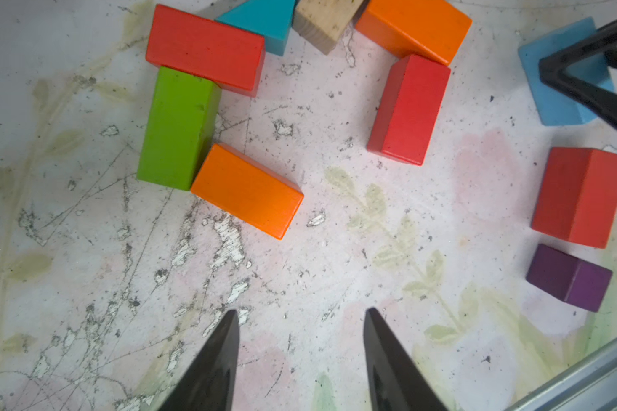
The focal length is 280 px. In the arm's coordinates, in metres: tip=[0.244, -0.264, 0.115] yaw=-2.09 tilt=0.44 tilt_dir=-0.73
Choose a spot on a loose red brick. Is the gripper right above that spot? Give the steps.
Loose red brick: at (579, 197)
Where the gripper would land: (287, 237)
Error right in the image ≈ 0.189 m
Error up in the image ≈ 0.028 m
Image right, in the arm's axes = (cos(yaw), sin(yaw)) = (cos(-2.09), sin(-2.09)) = (-0.496, -0.868)
Image up, in the arm's axes = (-sin(yaw), cos(yaw)) = (0.868, -0.496)
Move = error right * image right + error up * image up = 0.189 * (-0.496, -0.868) + 0.028 * (0.868, -0.496) = (-0.069, -0.178) m
Goal = tip + move = (0.244, -0.264) + (-0.069, -0.178) = (0.175, -0.442) m
Distance to move = sqrt((-0.069)^2 + (-0.178)^2) = 0.191 m
Lined up (within 0.02 m)? 0.191 >= 0.02, so no
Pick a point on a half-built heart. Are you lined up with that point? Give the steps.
Half-built heart: at (177, 128)
Where the gripper would land: (287, 237)
Error right in the image ≈ -0.063 m
Error up in the image ≈ 0.068 m
Image right, in the arm's axes = (cos(yaw), sin(yaw)) = (cos(-2.09), sin(-2.09)) = (-0.496, -0.868)
Image up, in the arm's axes = (-sin(yaw), cos(yaw)) = (0.868, -0.496)
Move = error right * image right + error up * image up = -0.063 * (-0.496, -0.868) + 0.068 * (0.868, -0.496) = (0.090, 0.021) m
Goal = tip + move = (0.244, -0.264) + (0.090, 0.021) = (0.334, -0.243) m
Distance to move = sqrt(0.090^2 + 0.021^2) = 0.092 m
Lined up (within 0.02 m)? 0.092 >= 0.02, so no
